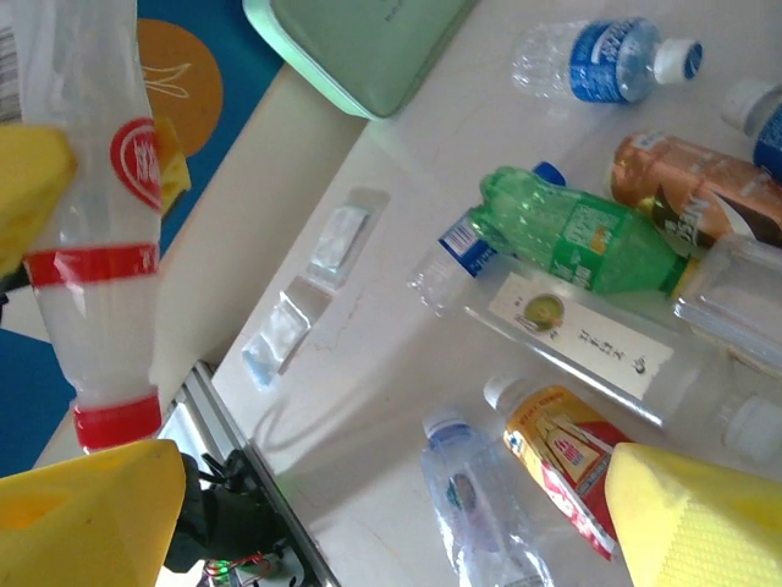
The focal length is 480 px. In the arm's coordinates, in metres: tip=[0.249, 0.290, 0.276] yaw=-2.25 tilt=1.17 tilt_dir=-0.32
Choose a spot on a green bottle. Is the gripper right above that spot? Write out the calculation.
Green bottle: pixel (574, 232)
Where the gripper would land: (688, 556)
Gap right in the picture ≈ 0.002 m
Gap up in the picture ≈ 0.179 m
Picture right, in the arm's axes = (cos(yaw), sin(yaw)) = (cos(-2.25), sin(-2.25)) = (-0.628, -0.778)
Picture up, in the arm's axes = (-sin(yaw), cos(yaw)) = (0.778, -0.628)
Move = gap right × picture right + gap up × picture up = 0.002 × (-0.628, -0.778) + 0.179 × (0.778, -0.628) = (0.138, -0.114) m
Goal = tip + move = (0.249, 0.290) + (0.138, -0.114) = (0.387, 0.176) m
Distance to move = √(0.138² + (-0.114)²) = 0.179 m
Lined up (within 0.02 m)? 0.179 ≥ 0.02, so no
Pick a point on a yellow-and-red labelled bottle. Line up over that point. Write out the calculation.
Yellow-and-red labelled bottle: pixel (556, 446)
Where the gripper would land: (688, 556)
Gap right in the picture ≈ -0.043 m
Gap up in the picture ≈ 0.054 m
Picture right, in the arm's axes = (cos(yaw), sin(yaw)) = (cos(-2.25), sin(-2.25)) = (-0.628, -0.778)
Picture up, in the arm's axes = (-sin(yaw), cos(yaw)) = (0.778, -0.628)
Move = gap right × picture right + gap up × picture up = -0.043 × (-0.628, -0.778) + 0.054 × (0.778, -0.628) = (0.069, 0.000) m
Goal = tip + move = (0.249, 0.290) + (0.069, 0.000) = (0.318, 0.290) m
Distance to move = √(0.069² + 0.000²) = 0.069 m
Already lined up (within 0.02 m)? 0.069 ≥ 0.02, so no
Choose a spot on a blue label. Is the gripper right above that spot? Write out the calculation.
Blue label: pixel (467, 246)
Where the gripper would land: (688, 556)
Gap right in the picture ≈ -0.088 m
Gap up in the picture ≈ 0.226 m
Picture right, in the arm's axes = (cos(yaw), sin(yaw)) = (cos(-2.25), sin(-2.25)) = (-0.628, -0.778)
Picture up, in the arm's axes = (-sin(yaw), cos(yaw)) = (0.778, -0.628)
Move = gap right × picture right + gap up × picture up = -0.088 × (-0.628, -0.778) + 0.226 × (0.778, -0.628) = (0.231, -0.073) m
Goal = tip + move = (0.249, 0.290) + (0.231, -0.073) = (0.480, 0.217) m
Distance to move = √(0.231² + (-0.073)²) = 0.242 m
Lined up (within 0.02 m)? 0.242 ≥ 0.02, so no
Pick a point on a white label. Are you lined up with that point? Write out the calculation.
White label: pixel (587, 336)
Where the gripper would land: (688, 556)
Gap right in the picture ≈ -0.011 m
Gap up in the picture ≈ 0.116 m
Picture right, in the arm's axes = (cos(yaw), sin(yaw)) = (cos(-2.25), sin(-2.25)) = (-0.628, -0.778)
Picture up, in the arm's axes = (-sin(yaw), cos(yaw)) = (0.778, -0.628)
Move = gap right × picture right + gap up × picture up = -0.011 × (-0.628, -0.778) + 0.116 × (0.778, -0.628) = (0.097, -0.064) m
Goal = tip + move = (0.249, 0.290) + (0.097, -0.064) = (0.346, 0.226) m
Distance to move = √(0.097² + (-0.064)²) = 0.116 m
Lined up (within 0.02 m)? 0.116 ≥ 0.02, so no
